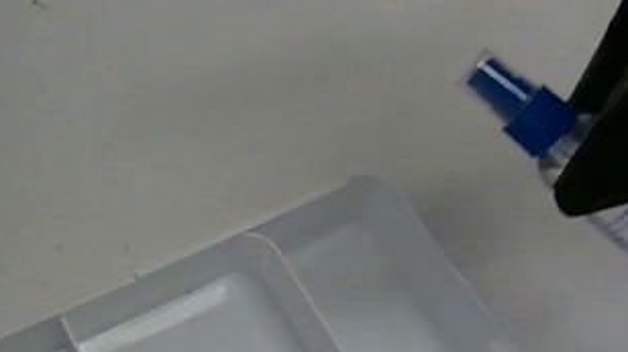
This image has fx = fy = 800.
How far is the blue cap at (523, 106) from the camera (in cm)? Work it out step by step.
Actual size ≈ 4.0 cm
Edge pixels: (477, 64), (558, 138)
Apparent size = sqrt((558 - 477)^2 + (138 - 64)^2) = 110 px
Distance from the camera = focal length * actual size / apparent size = 800 * 4.0 / 110 = 29.1 cm
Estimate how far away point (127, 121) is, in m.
0.45
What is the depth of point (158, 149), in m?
0.44
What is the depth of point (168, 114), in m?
0.45
